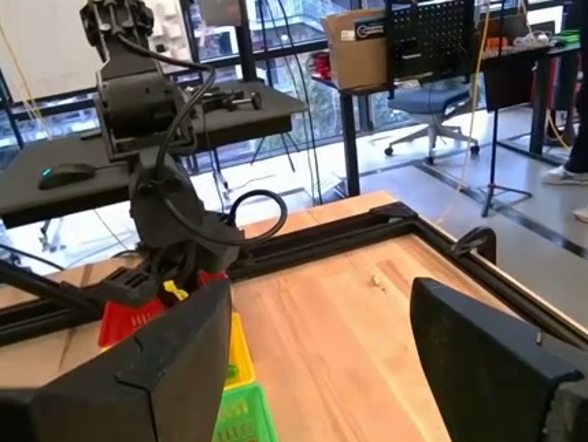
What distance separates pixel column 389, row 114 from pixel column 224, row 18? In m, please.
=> 2.829
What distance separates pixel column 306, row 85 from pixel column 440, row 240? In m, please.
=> 3.042
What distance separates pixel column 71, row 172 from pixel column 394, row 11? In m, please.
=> 1.725
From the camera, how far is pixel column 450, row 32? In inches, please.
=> 87.6
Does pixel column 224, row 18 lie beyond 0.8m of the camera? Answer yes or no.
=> yes
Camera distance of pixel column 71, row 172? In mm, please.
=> 990
